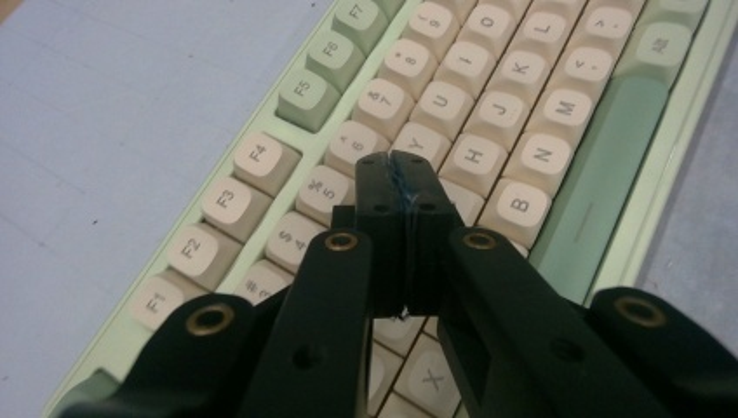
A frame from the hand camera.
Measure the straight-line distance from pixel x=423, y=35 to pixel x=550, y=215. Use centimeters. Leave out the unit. 7.8
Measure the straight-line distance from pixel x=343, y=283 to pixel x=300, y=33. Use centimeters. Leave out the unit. 17.1
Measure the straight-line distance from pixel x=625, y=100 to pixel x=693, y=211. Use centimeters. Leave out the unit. 4.9
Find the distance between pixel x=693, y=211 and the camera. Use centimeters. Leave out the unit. 13.2
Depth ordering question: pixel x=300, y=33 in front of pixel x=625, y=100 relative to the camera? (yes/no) No
